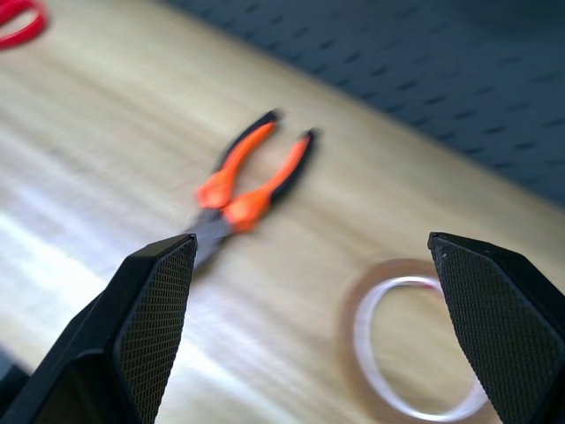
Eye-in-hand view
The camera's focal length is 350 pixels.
In the comparison between the surface at (222, 357) and the surface at (147, 346), the closer to the camera is the surface at (147, 346).
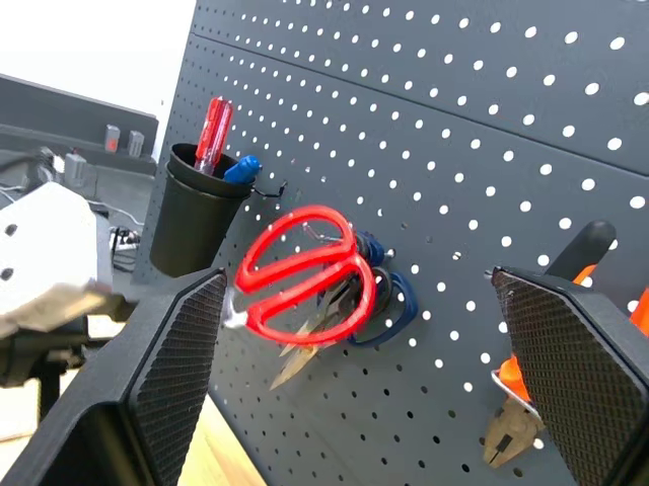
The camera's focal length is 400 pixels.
In the comparison between the surface at (339, 443) and the surface at (562, 32), the closer to the camera is the surface at (562, 32).
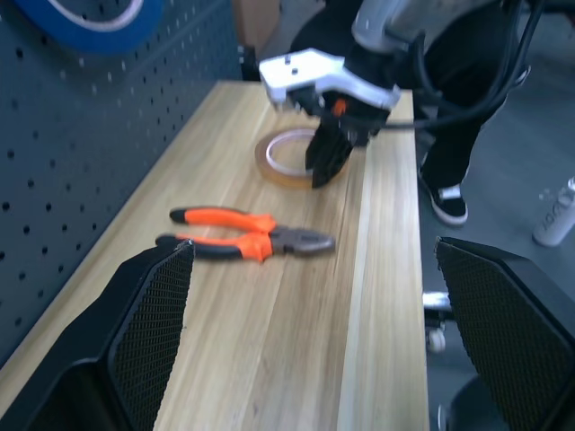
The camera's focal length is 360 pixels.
In the comparison between the surface at (281, 125) and the surface at (507, 260), the closer to the camera is the surface at (507, 260).
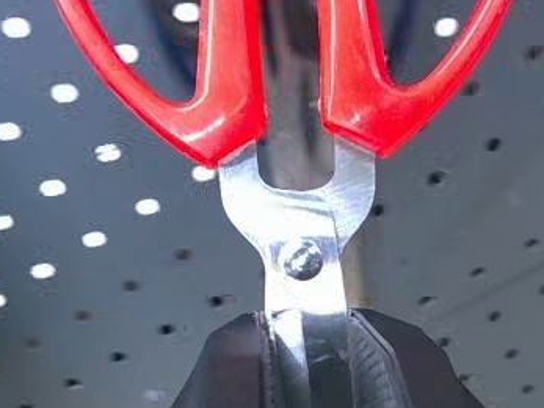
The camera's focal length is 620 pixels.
In the comparison between the surface at (218, 36) and the surface at (66, 198), the closer to the camera is the surface at (218, 36).
